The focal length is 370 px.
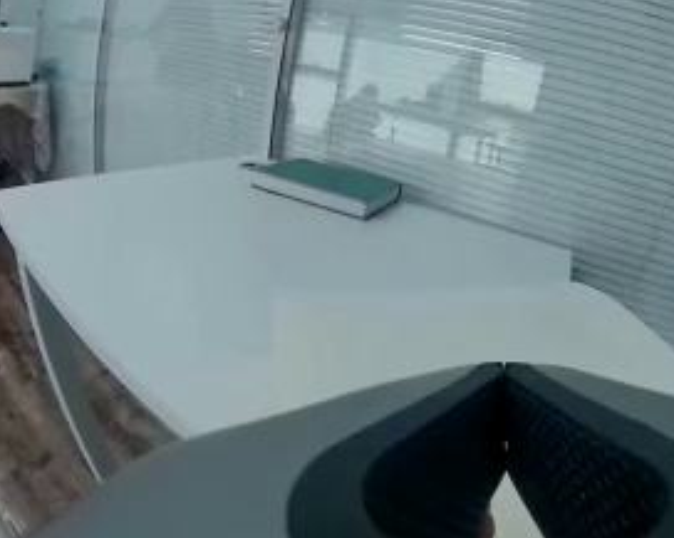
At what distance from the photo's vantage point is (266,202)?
684mm

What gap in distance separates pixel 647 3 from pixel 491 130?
1.252 feet

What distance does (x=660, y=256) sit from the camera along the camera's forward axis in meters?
0.512

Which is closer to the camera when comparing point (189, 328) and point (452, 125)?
point (189, 328)

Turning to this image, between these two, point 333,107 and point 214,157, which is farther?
point 214,157

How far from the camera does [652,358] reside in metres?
0.253

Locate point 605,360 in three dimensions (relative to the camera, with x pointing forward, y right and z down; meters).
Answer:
(0.265, 0.216, 0.091)

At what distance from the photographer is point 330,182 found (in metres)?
0.729

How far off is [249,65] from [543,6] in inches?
29.05

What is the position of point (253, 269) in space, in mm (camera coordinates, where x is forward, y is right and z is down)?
(481, -98, 1)

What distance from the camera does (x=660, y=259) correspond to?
51.3cm

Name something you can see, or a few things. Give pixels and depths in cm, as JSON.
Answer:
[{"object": "book", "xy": [328, 187], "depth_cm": 69.4}]

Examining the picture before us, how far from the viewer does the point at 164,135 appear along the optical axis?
4.071ft

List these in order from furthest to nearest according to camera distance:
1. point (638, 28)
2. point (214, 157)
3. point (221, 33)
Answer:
point (214, 157) > point (221, 33) > point (638, 28)

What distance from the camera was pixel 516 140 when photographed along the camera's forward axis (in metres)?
0.606

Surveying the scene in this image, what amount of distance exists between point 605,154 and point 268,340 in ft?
1.963

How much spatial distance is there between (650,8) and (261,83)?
89.3cm

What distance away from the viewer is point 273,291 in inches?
17.40
